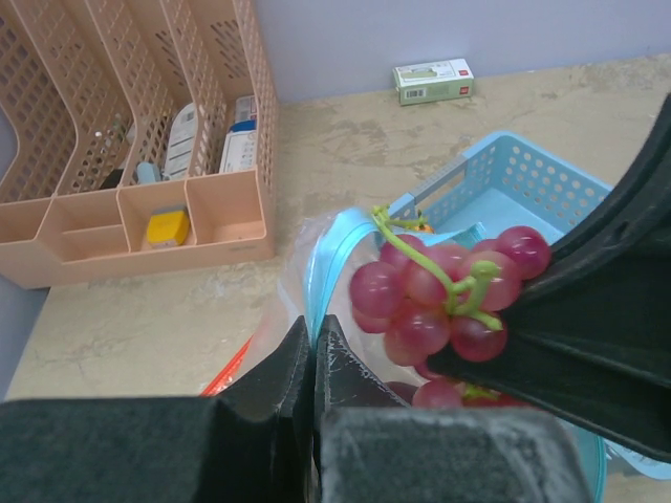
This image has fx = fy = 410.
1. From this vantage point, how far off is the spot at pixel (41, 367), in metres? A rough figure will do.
0.45 m
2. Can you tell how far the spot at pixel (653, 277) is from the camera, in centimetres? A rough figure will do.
11 cm
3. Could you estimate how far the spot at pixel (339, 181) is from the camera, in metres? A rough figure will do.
0.56 m
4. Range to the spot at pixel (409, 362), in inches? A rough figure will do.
5 in
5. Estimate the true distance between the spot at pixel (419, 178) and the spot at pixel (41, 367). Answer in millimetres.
500 mm
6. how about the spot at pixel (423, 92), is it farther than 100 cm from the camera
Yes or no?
No
